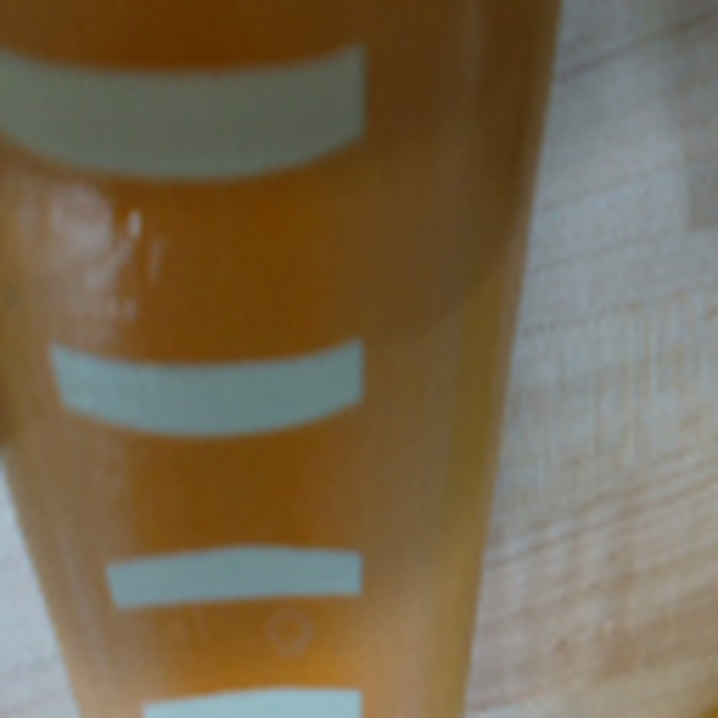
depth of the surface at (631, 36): 7.4 centimetres
